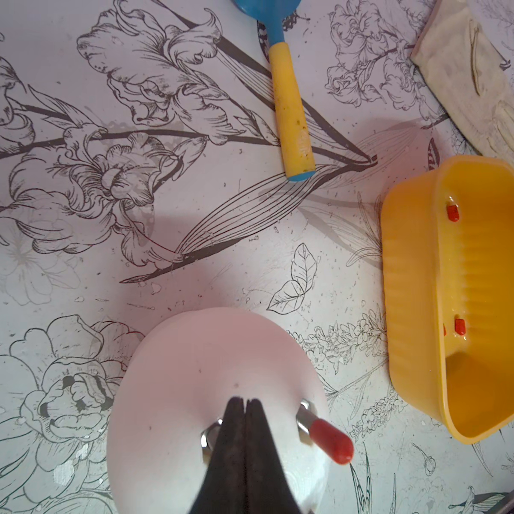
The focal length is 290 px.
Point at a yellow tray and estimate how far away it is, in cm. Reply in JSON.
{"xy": [455, 266], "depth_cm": 35.9}
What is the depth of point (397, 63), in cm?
32.5
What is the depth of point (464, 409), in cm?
30.5
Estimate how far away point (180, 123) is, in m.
0.217
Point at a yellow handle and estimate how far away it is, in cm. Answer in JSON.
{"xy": [292, 129], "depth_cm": 23.5}
